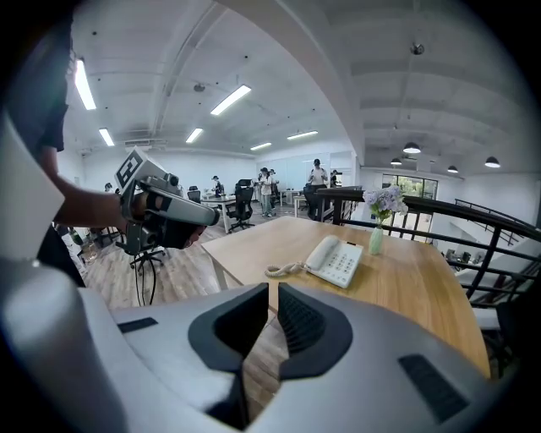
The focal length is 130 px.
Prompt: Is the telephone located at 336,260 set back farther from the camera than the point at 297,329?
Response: Yes

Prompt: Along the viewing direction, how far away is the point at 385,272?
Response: I'd estimate 0.37 meters.

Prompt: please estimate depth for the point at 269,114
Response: Its depth is about 3.65 meters.

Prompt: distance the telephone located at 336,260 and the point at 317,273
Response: About 0.09 meters.

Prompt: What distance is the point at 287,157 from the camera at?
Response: Looks like 5.33 meters.

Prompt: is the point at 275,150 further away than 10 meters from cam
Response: No

